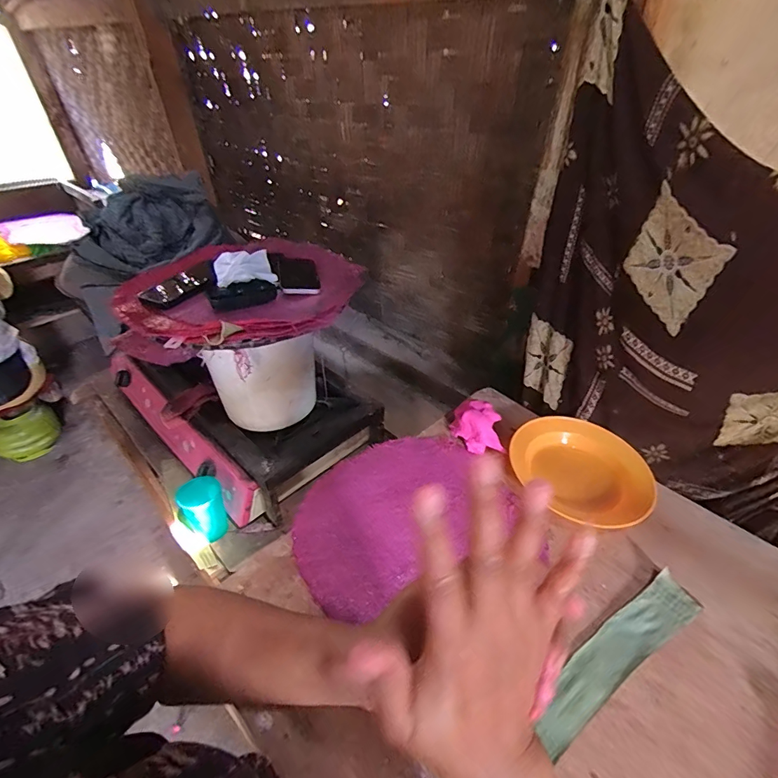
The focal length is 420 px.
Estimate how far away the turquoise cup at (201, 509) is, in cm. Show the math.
Edge pixels: (209, 475), (209, 542)
Real size ≈ 13.2 cm
Size in the image = 542 − 475 = 67 px
Depth = focal length × real size / size in the image = 420 × 13.2 / 67 = 82.7 cm
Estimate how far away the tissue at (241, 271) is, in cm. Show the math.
Edge pixels: (213, 270), (271, 267)
Real size ≈ 10.8 cm
Size in the image = √((271 − 213)² + (270 − 267)²) = 58 px
Depth = focal length × real size / size in the image = 420 × 10.8 / 58 = 78.2 cm
